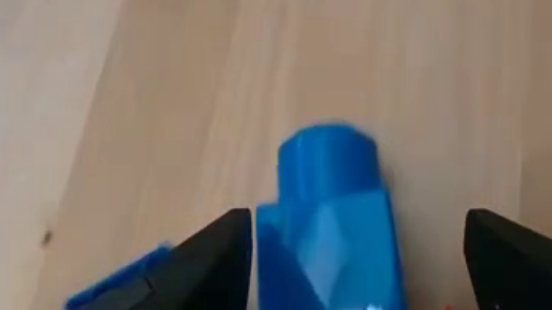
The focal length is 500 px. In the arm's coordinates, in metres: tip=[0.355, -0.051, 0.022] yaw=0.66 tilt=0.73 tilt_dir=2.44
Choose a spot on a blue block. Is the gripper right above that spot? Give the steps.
Blue block: at (330, 290)
Spot straight below the gripper: (356, 239)
Offset right in the picture ≈ -0.006 m
Offset up in the picture ≈ -0.011 m
Picture right, in the arm's axes = (cos(yaw), sin(yaw)) = (cos(0.66), sin(0.66)) = (0.790, 0.613)
Picture up, in the arm's axes = (-sin(yaw), cos(yaw)) = (-0.613, 0.790)
Move = offset right × picture right + offset up × picture up = -0.006 × (0.790, 0.613) + (-0.011) × (-0.613, 0.790) = (0.002, -0.012) m
Goal = tip + move = (0.355, -0.051) + (0.002, -0.012) = (0.357, -0.063) m
Length of the move = √(0.002² + (-0.012)²) = 0.012 m
Lined up (within 0.02 m)? 0.012 < 0.02, so yes
